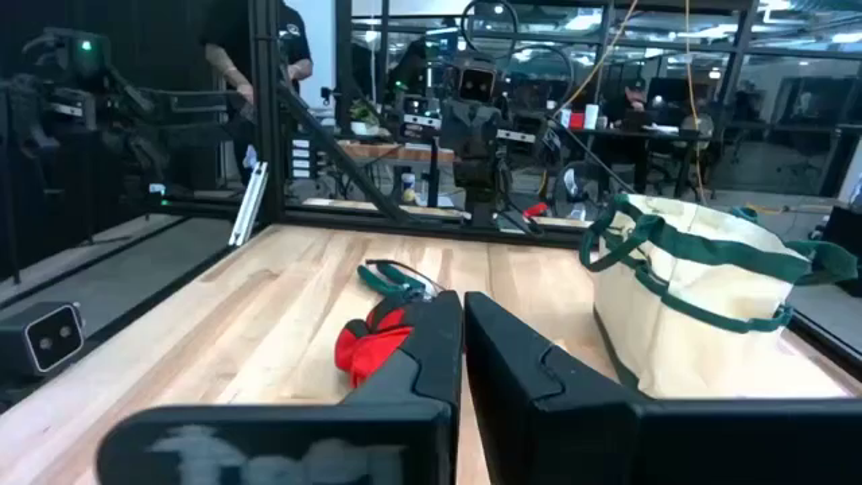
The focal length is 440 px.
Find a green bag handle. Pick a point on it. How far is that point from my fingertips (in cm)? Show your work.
Where the fingertips would meet: pixel (472, 314), depth ≈ 10.9 cm
Green bag handle: pixel (833, 260), depth ≈ 34.1 cm
Forward = object depth − fingertip depth = 34.1 − 10.9 = 23.2 cm
Right of the fingertips ≈ 30.7 cm
Down from the fingertips ≈ -0.2 cm
Straight-line distance = √(forward² + right² + down²) = √(23.2² + 30.7² + (-0.2)²) = 38.5 cm
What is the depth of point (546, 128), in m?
0.576
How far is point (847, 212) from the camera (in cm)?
284.3
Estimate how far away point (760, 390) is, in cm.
39.4
